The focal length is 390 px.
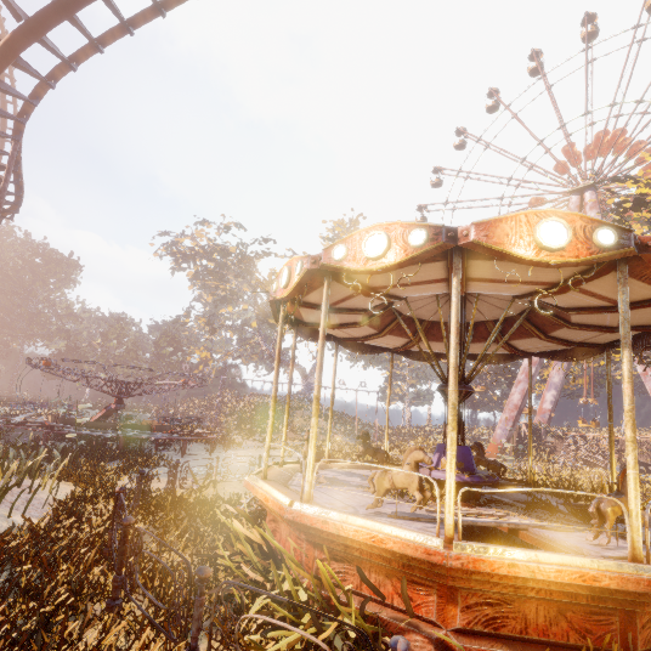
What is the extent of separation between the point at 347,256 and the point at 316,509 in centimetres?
337

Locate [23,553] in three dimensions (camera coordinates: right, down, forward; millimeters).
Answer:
(-4870, 3681, 5957)

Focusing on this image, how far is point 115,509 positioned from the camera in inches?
261

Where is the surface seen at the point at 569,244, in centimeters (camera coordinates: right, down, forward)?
(277, -91, 456)

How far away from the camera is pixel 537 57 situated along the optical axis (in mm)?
50097

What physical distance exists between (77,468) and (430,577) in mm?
11987

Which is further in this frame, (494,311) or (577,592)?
(494,311)

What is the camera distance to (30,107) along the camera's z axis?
1059cm

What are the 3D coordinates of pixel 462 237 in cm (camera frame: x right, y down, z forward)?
(163, -104, 475)

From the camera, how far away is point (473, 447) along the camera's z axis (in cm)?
1034

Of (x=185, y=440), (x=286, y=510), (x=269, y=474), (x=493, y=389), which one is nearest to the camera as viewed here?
(x=286, y=510)

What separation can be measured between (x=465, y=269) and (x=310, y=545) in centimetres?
437

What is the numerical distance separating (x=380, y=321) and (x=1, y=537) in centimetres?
811

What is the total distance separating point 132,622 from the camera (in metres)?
5.07

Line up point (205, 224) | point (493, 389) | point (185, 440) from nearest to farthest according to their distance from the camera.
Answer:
1. point (185, 440)
2. point (205, 224)
3. point (493, 389)

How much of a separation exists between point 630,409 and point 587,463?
3746cm

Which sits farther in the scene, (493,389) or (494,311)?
(493,389)

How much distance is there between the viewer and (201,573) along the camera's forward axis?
12.0 feet

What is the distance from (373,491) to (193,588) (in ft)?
10.7

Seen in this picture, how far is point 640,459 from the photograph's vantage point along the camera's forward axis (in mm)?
31533

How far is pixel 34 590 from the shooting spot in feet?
16.8

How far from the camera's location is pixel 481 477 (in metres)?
6.93

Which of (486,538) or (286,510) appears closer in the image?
(286,510)
